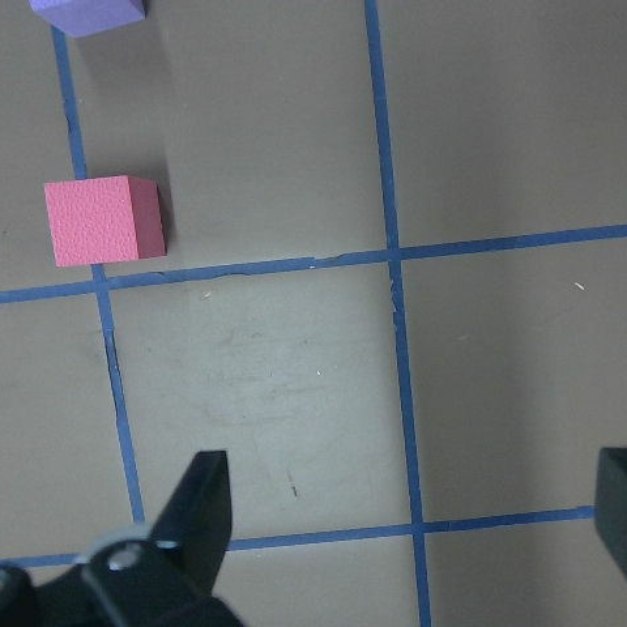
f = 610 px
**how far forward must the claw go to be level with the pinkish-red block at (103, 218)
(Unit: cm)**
28.1cm.

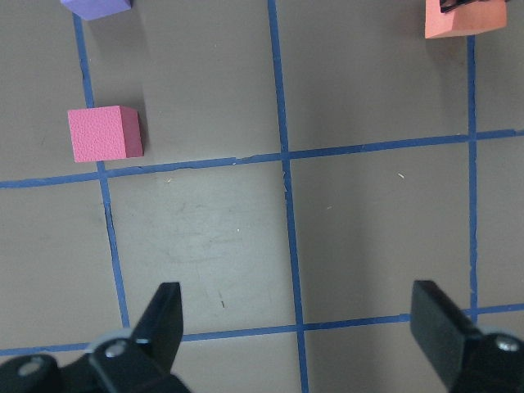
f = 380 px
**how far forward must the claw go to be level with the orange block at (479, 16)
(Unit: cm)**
29.1cm.

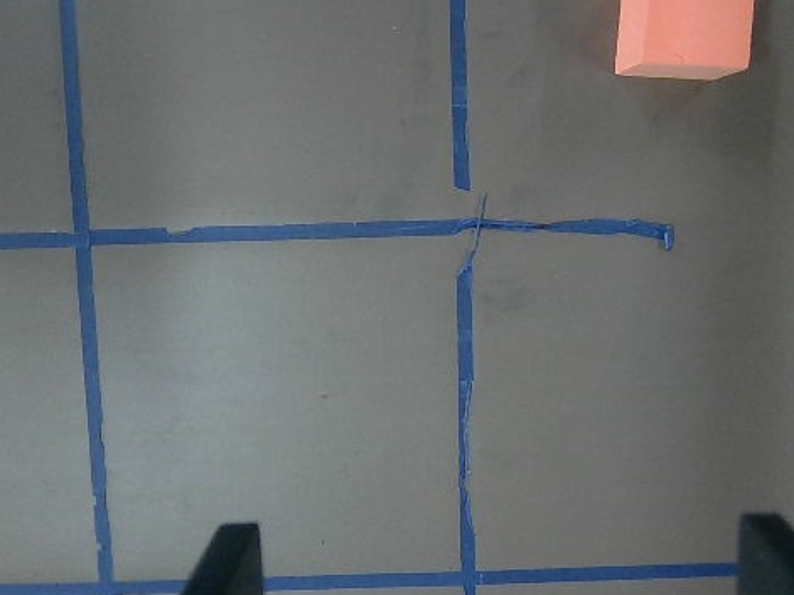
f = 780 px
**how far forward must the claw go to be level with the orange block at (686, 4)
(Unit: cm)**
28.7cm.

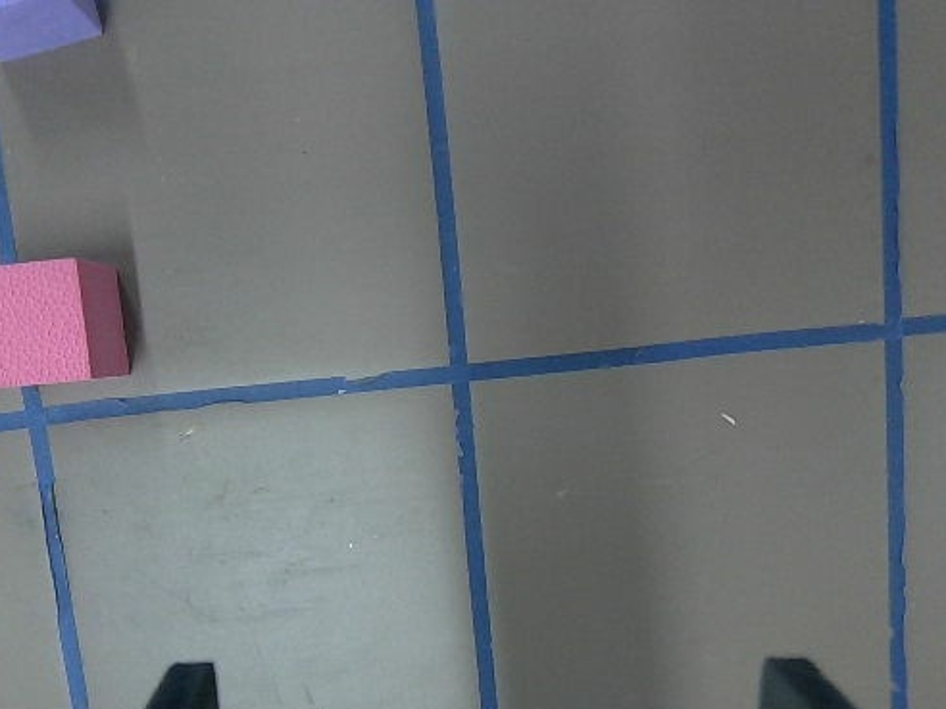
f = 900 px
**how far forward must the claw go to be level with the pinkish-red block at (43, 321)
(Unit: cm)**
29.0cm.

